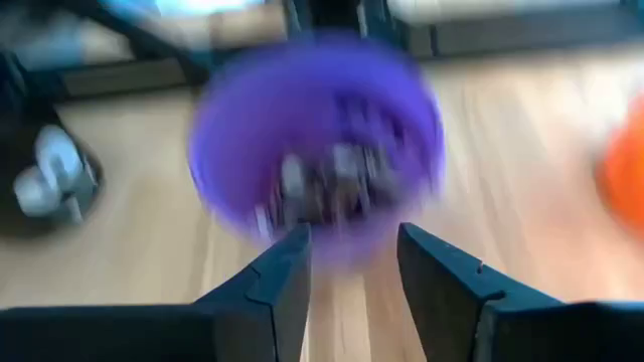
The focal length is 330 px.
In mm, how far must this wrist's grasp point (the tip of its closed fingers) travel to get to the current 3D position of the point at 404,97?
136

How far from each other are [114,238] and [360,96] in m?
0.253

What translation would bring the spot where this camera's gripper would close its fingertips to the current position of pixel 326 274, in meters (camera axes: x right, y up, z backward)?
(-0.013, -0.055, -0.152)

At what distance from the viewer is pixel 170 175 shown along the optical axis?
32.4 centimetres

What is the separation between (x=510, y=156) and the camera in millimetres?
297

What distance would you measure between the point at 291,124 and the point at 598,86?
310mm

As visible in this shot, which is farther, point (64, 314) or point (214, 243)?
point (214, 243)

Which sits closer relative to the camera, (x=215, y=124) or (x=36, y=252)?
(x=215, y=124)

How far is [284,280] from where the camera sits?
0.067 meters

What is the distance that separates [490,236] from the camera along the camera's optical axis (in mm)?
262

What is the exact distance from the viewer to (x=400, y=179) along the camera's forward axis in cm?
22.6

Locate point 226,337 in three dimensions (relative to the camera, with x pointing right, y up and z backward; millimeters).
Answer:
(-12, -18, -39)

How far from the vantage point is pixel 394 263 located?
26.0cm

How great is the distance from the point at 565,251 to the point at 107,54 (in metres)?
0.529

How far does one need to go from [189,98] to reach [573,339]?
0.403m

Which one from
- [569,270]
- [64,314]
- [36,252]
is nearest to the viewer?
[64,314]

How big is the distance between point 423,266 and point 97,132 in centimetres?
40.7

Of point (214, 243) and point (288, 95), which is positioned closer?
point (288, 95)

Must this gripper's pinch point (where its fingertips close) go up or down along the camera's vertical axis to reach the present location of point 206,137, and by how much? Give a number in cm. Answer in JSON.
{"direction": "up", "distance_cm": 4.6}

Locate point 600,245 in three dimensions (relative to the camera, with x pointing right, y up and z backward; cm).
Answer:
(20.9, -4.9, -25.0)

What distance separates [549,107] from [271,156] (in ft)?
0.905

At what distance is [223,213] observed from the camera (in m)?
0.175

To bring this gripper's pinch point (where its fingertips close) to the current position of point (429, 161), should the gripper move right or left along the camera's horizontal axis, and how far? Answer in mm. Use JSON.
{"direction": "right", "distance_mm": 47}

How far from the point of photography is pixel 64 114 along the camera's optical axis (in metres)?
0.383

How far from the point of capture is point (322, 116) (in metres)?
0.263

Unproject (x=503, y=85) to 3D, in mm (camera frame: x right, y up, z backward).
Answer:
(181, 100, -338)

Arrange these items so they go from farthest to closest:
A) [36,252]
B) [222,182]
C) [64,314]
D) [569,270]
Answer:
[36,252]
[569,270]
[222,182]
[64,314]
